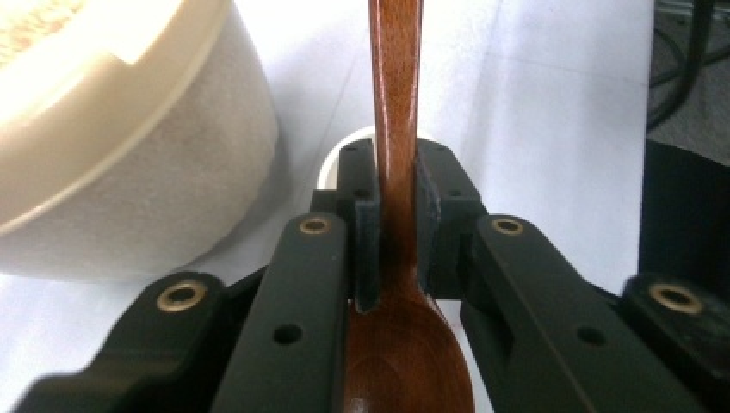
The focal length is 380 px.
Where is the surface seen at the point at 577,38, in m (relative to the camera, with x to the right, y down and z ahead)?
(0.155, -0.122, 0.270)

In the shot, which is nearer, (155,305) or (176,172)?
(155,305)

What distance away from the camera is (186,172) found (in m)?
0.152

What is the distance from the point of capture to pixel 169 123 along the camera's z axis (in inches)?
5.12

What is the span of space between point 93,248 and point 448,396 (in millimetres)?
143

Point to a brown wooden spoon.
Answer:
(396,104)

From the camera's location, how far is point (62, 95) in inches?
3.59

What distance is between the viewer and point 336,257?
2.84 inches

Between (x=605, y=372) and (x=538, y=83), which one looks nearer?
(x=605, y=372)

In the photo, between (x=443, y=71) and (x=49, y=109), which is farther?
(x=443, y=71)

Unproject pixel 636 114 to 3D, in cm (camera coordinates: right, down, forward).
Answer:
(17.9, -6.1, 24.4)

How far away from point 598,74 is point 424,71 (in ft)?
0.393

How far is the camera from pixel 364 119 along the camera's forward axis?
25.8cm

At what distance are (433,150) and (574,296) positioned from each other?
0.191 ft

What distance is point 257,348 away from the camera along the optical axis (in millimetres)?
53

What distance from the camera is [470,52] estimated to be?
272 millimetres

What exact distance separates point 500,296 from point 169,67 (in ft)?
0.351

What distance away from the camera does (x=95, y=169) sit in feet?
0.342
